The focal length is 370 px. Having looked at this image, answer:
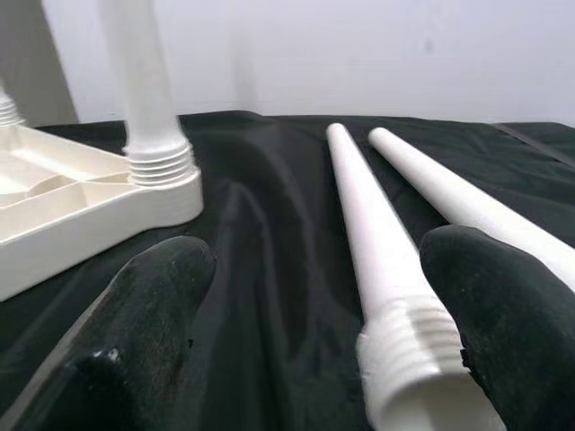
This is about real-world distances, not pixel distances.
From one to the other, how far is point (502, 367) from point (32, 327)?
0.762 ft

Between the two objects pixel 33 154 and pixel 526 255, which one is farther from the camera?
pixel 33 154

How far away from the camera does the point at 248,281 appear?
0.225m

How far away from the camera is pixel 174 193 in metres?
0.283

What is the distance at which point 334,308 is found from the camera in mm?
199

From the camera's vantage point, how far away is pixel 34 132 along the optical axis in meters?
0.434

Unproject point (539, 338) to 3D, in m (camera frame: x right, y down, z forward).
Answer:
(0.042, 0.021, 0.060)

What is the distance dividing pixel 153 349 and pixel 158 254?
0.025m

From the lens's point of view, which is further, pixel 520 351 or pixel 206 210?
pixel 206 210

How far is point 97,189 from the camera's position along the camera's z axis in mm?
305

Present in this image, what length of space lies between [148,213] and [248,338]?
0.147m

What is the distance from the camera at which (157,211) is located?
0.935 feet

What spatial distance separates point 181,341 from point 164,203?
221mm

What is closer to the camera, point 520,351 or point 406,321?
point 520,351

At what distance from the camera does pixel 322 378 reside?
15.8 centimetres

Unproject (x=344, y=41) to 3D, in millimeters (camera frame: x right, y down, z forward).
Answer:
(89, -266, 569)

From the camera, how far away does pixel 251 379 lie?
0.527ft

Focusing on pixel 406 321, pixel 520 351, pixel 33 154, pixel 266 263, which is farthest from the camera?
pixel 33 154

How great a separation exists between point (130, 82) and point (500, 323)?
10.00 inches

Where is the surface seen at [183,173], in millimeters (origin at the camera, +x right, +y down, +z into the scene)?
(-81, -30, 285)

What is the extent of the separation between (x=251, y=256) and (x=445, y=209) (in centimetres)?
13.9

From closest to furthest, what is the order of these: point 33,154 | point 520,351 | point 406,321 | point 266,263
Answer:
point 520,351 < point 406,321 < point 266,263 < point 33,154

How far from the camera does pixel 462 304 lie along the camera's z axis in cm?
8.2
